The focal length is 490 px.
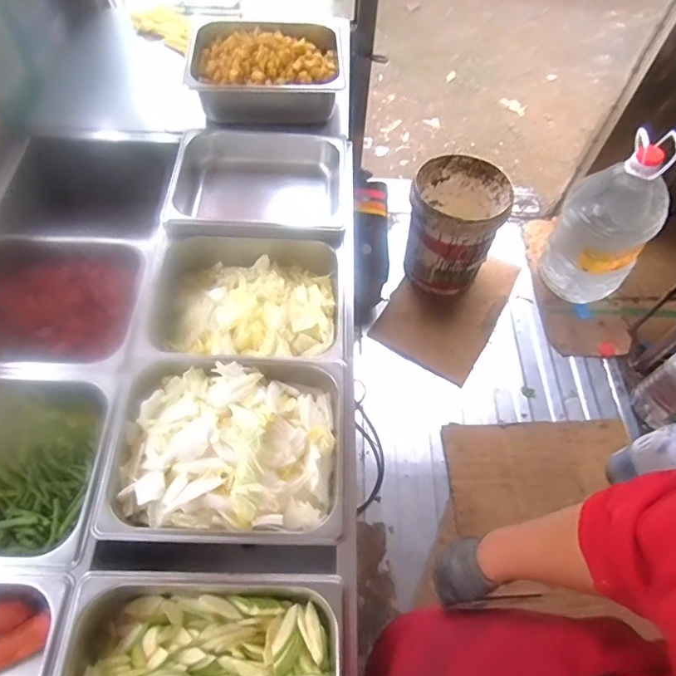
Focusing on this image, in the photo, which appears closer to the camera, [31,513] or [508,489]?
[31,513]

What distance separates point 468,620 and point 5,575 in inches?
21.68

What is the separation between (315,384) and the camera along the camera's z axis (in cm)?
76.3

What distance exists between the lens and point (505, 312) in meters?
1.69

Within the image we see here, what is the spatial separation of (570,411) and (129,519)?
1.31m

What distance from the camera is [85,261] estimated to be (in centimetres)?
83.5

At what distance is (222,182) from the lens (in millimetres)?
1013

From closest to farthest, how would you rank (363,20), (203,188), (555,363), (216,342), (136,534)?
(136,534) → (216,342) → (203,188) → (363,20) → (555,363)

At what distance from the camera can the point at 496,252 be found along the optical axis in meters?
1.92

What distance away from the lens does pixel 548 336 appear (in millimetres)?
1687

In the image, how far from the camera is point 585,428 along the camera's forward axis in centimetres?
145.5

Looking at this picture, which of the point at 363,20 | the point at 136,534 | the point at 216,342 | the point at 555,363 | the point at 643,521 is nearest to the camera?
the point at 643,521

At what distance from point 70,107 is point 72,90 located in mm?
52

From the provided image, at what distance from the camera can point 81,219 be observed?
124.1 centimetres

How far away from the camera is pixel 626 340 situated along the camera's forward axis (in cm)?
164.9

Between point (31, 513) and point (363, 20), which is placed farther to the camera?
point (363, 20)

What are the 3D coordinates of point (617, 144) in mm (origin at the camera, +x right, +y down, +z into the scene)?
(955, -663, 1688)

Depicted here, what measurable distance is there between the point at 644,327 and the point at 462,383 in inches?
26.78

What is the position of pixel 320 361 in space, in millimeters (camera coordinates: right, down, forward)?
(-26, 36, 742)

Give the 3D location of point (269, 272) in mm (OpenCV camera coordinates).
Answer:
(-122, -116, 872)

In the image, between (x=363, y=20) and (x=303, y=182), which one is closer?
(x=303, y=182)

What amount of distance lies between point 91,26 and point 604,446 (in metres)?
1.91

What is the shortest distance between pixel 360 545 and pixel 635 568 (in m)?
1.02
